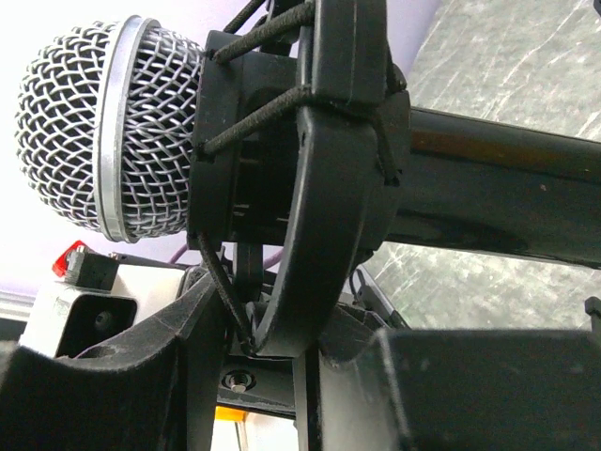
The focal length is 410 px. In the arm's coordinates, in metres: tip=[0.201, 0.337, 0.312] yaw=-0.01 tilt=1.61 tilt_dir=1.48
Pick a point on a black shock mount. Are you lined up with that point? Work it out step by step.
Black shock mount: at (331, 188)
Going straight down, the gripper lands: right of the image
Gap right in the image: about 0.075 m, after correcting for the viewing angle (in raw pixels, the point is left of the landing spot)
Gap up in the image: about -0.042 m
Image right, in the arm's axes = (cos(yaw), sin(yaw)) = (cos(-0.01), sin(-0.01)) = (1.000, -0.010)
Image up, in the arm's axes = (-sin(yaw), cos(yaw)) = (0.010, 1.000)
Move = gap right * image right + gap up * image up = 0.075 * (1.000, -0.010) + (-0.042) * (0.010, 1.000) = (0.075, -0.043) m
Target = tip + move = (0.201, 0.337) + (0.075, -0.043) = (0.276, 0.294) m
Distance to move = sqrt(0.075^2 + (-0.043)^2) = 0.086 m
Lined up (within 0.02 m)? 0.086 >= 0.02, so no
